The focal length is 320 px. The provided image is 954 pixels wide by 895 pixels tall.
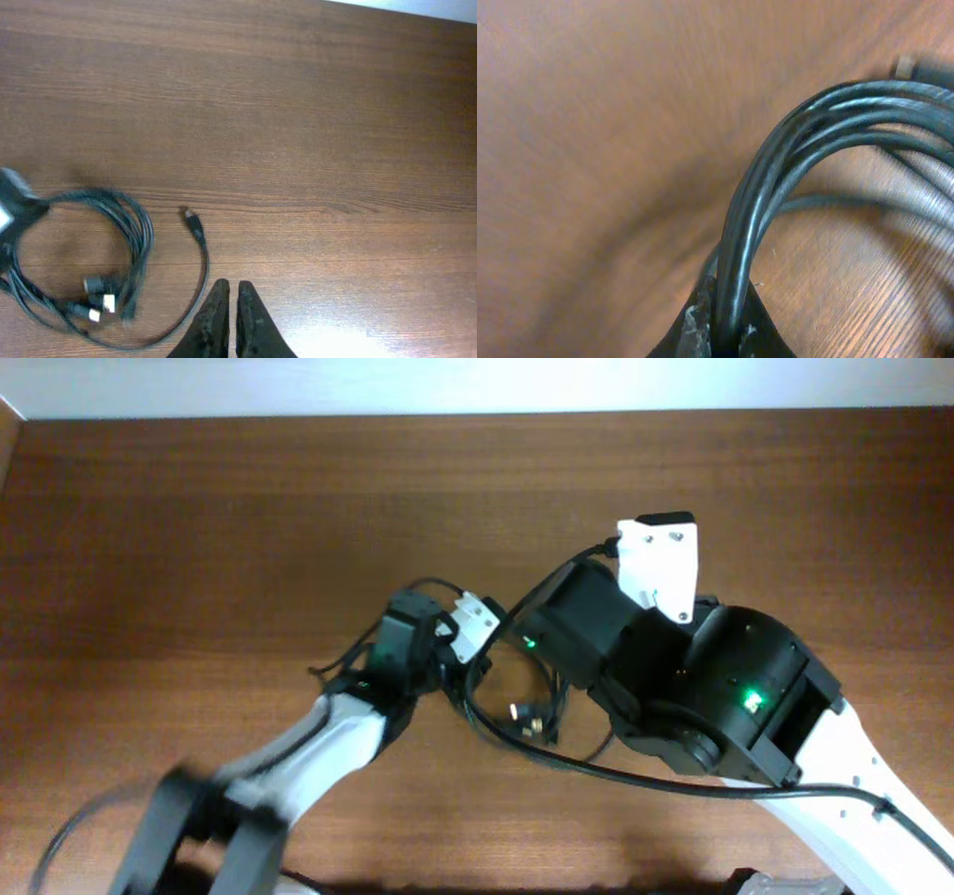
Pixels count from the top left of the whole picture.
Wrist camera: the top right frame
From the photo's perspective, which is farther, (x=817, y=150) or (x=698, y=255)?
(x=698, y=255)

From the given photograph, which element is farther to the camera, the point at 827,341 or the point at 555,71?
the point at 555,71

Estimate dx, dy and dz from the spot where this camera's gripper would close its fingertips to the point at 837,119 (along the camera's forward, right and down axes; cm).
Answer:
(1.8, 4.0, -5.5)

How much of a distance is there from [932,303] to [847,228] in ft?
0.173

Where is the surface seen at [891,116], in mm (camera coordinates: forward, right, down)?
(122, 69, -24)

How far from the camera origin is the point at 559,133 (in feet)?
0.687

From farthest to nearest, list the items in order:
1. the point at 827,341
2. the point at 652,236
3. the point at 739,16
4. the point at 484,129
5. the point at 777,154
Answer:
the point at 739,16
the point at 484,129
the point at 652,236
the point at 827,341
the point at 777,154

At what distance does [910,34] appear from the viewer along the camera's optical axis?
22.0 centimetres

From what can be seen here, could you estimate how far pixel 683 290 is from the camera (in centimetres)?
16.4

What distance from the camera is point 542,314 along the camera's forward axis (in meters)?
0.165

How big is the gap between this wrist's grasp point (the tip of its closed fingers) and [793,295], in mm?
76

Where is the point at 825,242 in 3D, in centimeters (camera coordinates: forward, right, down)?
(16.7, 5.8, 3.3)

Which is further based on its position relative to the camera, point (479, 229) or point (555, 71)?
point (555, 71)

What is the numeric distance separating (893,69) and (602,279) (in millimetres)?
220

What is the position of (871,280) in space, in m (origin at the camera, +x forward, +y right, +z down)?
(0.157, 0.079, 0.051)

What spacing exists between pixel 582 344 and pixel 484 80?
194 millimetres

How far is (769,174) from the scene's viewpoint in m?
0.092

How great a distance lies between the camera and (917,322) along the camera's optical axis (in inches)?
5.83

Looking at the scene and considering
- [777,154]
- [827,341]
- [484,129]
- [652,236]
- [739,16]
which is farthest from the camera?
[739,16]

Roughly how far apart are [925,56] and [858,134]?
14.4 cm

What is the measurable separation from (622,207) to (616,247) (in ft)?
0.076

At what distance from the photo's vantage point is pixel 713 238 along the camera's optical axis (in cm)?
17.3

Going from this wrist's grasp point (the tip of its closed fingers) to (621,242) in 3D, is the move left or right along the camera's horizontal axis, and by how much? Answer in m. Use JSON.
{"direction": "left", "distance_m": 0.054}

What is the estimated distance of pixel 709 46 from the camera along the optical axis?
0.754 ft

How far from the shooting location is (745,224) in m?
0.084

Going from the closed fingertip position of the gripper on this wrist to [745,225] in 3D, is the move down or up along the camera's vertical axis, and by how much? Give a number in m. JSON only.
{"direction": "up", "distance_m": 0.022}

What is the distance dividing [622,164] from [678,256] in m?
0.066
